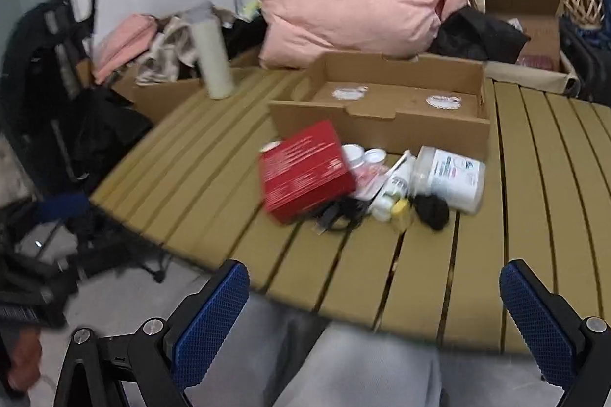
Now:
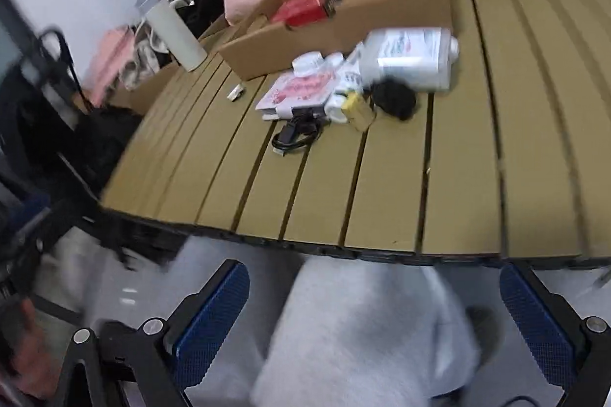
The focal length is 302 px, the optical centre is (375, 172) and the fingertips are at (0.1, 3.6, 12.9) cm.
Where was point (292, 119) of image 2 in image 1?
[337, 203]
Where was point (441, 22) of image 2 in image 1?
[480, 154]
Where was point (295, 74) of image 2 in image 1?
[343, 159]
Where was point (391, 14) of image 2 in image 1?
[440, 134]
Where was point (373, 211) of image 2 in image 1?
[406, 300]
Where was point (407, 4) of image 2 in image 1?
[455, 128]
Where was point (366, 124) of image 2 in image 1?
[404, 227]
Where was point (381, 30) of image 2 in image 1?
[432, 149]
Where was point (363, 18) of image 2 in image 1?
[416, 129]
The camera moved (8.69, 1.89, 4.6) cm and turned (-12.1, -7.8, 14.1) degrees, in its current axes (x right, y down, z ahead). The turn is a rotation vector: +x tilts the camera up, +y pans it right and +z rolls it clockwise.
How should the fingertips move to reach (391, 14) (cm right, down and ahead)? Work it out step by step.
Match in image 1: (440, 134)
Lens distortion: large, but it has little effect on this depth
Without the rotation = (440, 134) rotated by (12.1, 7.8, -14.1) degrees = (469, 42)
Disparity in x = 469 − 391 = 78 px
Pixels from centre = 469 − 375 = 94 px
Depth = (focal length × move right − pixels from centre × move ahead) / disparity = (302 × 8.69 − 94 × 4.6) / 78 = (2624.38 − 432.4) / 78 = 2191.98 / 78 = 28.1 cm
Right of the camera ≈ 1.6 cm
Down from the camera ≈ -16.3 cm
Offset = (right, down, depth) − fingertips = (1.6, -16.3, 28.1) − (0.1, 3.6, 12.9) = (1.5, -19.9, 15.2) cm
Between the fingers? no
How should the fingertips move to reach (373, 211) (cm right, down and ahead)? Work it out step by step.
Match in image 1: (406, 300)
Lens distortion: small
Without the rotation = (406, 300) rotated by (12.1, 7.8, -14.1) degrees = (467, 217)
Disparity in x = 467 − 373 = 94 px
Pixels from centre = 467 − 375 = 92 px
Depth = (focal length × move right − pixels from centre × move ahead) / disparity = (302 × 8.69 − 92 × 4.6) / 94 = (2624.38 − 423.2) / 94 = 2201.18 / 94 = 23.4 cm
Right of the camera = (x − centre x) × depth / focal length = (373 − 375) × 23.4 / 302 = -0.2 cm
Down from the camera = (y − centre y) × depth / focal length = (211 − 172) × 23.4 / 302 = 3.0 cm
Offset = (right, down, depth) − fingertips = (-0.2, 3.0, 23.4) − (0.1, 3.6, 12.9) = (-0.3, -0.6, 10.5) cm
Between the fingers? no
